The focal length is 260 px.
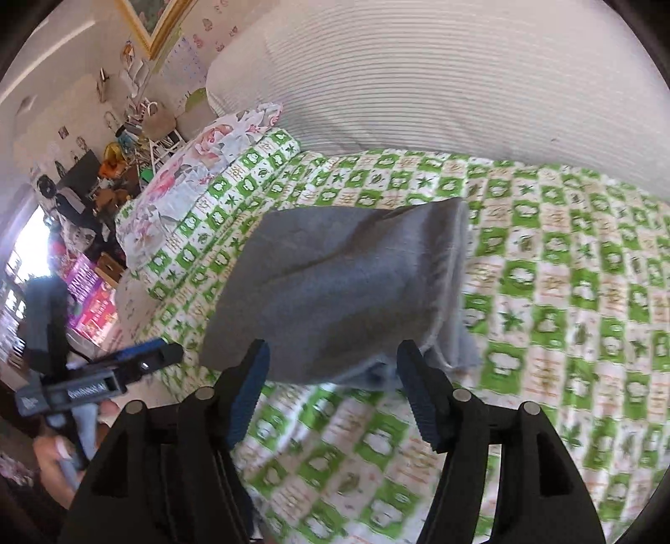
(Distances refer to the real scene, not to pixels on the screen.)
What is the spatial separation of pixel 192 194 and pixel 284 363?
379mm

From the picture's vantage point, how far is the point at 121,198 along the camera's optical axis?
141.8 cm

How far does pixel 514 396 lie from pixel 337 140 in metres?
0.584

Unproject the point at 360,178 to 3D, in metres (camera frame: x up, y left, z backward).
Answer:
(0.166, -0.045, -0.410)

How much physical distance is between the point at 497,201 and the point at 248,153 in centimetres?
48.2

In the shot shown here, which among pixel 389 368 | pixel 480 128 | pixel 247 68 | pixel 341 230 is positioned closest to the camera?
pixel 389 368

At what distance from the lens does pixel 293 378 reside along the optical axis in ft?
0.730

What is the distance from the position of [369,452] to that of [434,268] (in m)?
0.168

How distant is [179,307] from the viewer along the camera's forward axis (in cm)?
40.3

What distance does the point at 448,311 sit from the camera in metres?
0.190

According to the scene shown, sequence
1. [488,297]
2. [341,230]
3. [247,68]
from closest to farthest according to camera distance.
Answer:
[488,297]
[341,230]
[247,68]

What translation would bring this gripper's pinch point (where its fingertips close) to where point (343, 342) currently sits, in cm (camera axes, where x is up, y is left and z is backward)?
(-2.1, -0.7, -9.3)

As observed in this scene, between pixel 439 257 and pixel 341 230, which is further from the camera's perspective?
pixel 341 230

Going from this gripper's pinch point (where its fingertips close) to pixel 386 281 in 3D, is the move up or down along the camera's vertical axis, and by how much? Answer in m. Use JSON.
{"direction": "up", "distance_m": 0.033}

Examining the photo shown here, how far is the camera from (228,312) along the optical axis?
289 mm

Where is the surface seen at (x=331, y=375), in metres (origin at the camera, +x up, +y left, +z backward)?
(-0.081, 0.002, -0.202)

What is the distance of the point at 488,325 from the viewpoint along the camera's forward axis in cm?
20.4

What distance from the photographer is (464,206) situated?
0.714 feet

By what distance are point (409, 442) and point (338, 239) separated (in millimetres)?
217

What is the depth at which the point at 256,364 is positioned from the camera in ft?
0.332

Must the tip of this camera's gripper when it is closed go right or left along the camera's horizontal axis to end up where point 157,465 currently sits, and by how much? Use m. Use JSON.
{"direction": "left", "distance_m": 0.054}

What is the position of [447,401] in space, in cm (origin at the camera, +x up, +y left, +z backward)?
(-4.1, -3.7, -7.2)

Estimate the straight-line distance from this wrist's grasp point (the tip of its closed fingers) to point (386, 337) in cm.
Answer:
8.0

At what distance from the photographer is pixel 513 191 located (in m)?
0.263

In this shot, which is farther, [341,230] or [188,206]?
[188,206]

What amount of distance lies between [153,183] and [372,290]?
1.598ft
